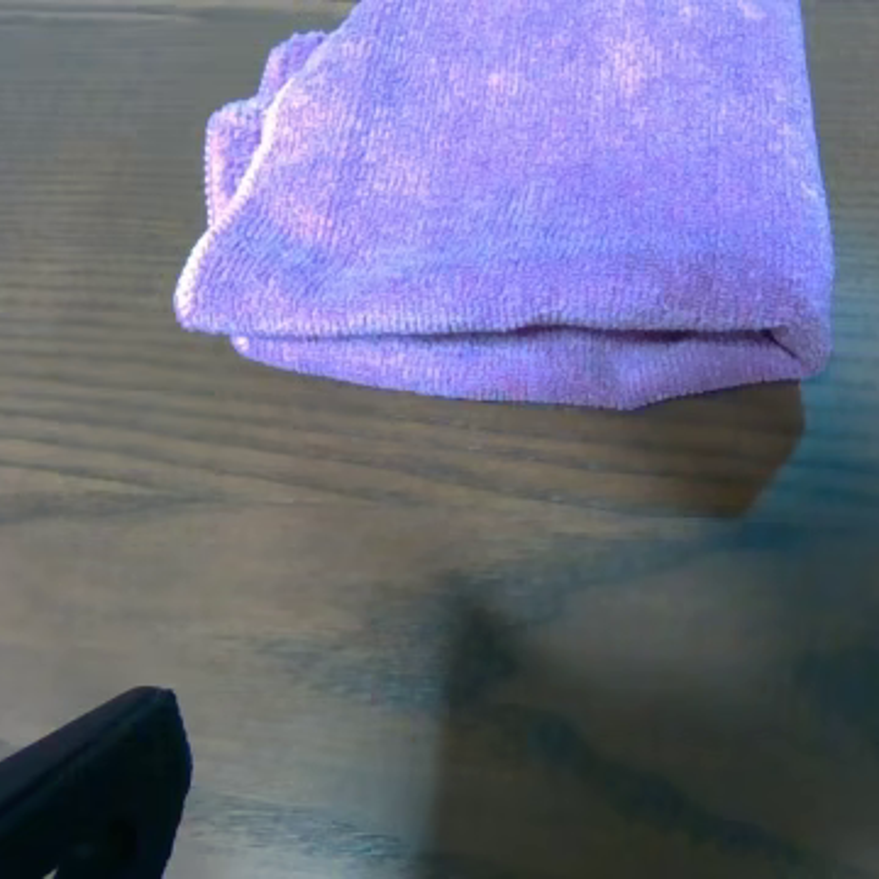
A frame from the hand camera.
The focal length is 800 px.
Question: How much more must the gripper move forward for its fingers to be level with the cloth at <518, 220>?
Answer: around 11.5 cm

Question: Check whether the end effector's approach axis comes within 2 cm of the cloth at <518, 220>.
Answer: no

